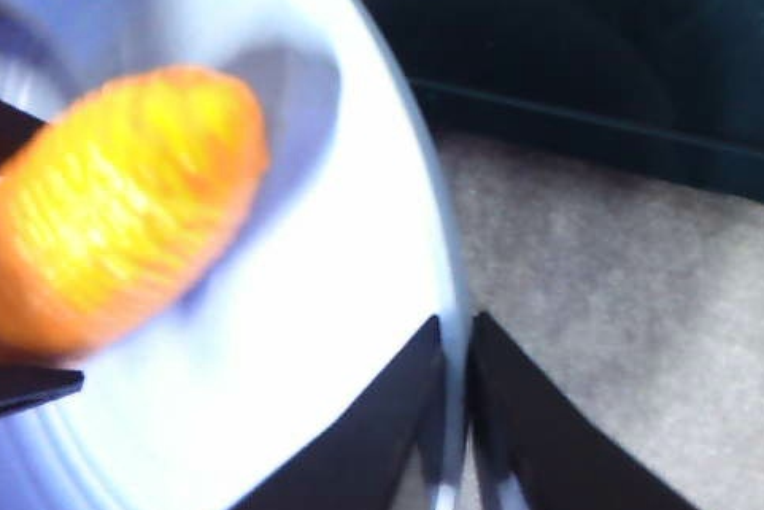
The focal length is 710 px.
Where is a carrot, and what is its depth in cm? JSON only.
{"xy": [131, 193], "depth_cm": 12.7}
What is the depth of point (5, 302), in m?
0.135
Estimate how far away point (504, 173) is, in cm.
18.7
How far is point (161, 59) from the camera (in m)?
0.159
